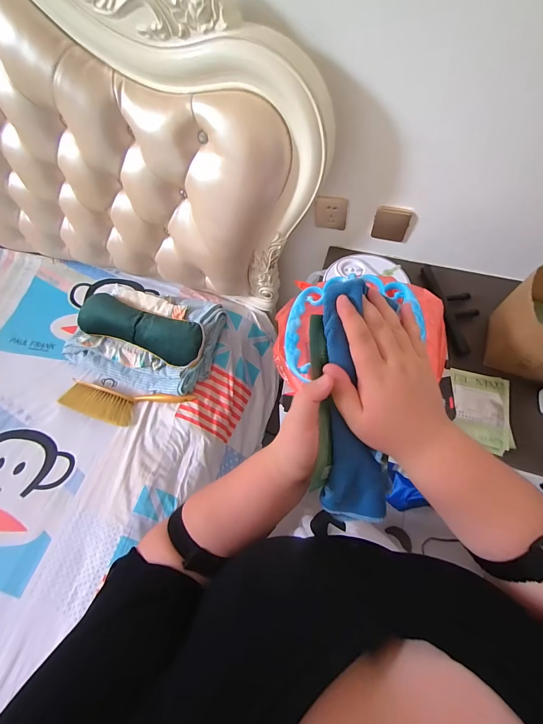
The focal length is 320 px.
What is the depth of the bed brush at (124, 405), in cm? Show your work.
Opposite edges: (71, 386), (194, 400)
Physical span across the line of sight ~ 36.9 cm
Span in pixels = sqrt((194 - 71)**2 + (400 - 386)**2) = 124 px
Distance from the camera = focal length * physical span / span in pixels = 320 * 36.9 / 124 = 95.2 cm
